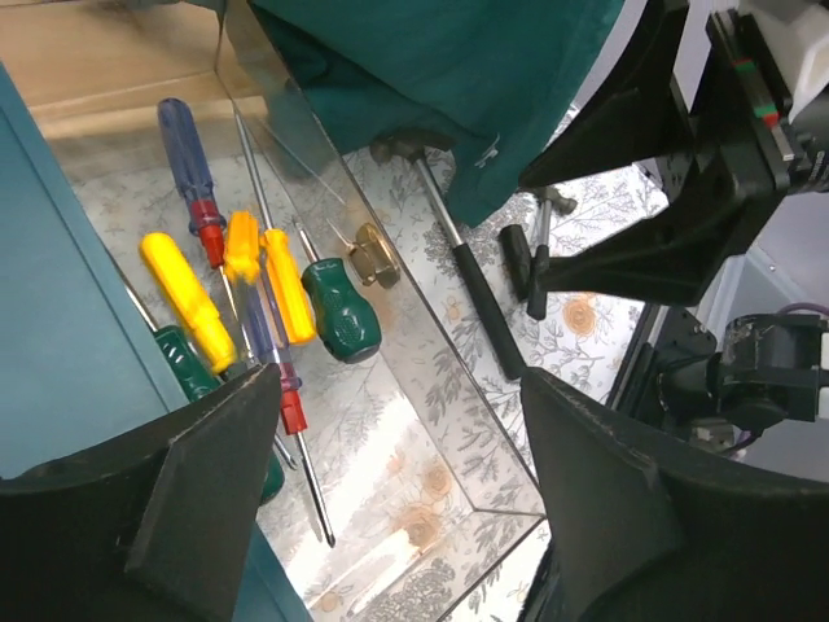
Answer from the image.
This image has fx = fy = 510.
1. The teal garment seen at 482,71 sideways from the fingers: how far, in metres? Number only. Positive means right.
0.057
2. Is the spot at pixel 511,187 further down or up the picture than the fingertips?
up
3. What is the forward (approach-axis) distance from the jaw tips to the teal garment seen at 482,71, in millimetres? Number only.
292
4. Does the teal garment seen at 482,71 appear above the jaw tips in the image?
yes
